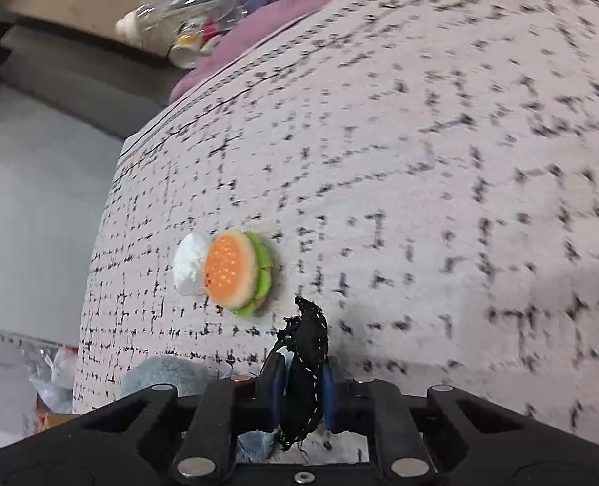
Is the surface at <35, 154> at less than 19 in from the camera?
No
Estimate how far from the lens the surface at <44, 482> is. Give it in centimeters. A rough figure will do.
4 cm
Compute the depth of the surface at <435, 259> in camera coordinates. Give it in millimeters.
164 mm
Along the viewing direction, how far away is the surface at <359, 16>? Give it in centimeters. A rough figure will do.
26 cm
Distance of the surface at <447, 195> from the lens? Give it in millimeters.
170 mm
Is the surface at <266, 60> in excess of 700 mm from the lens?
No
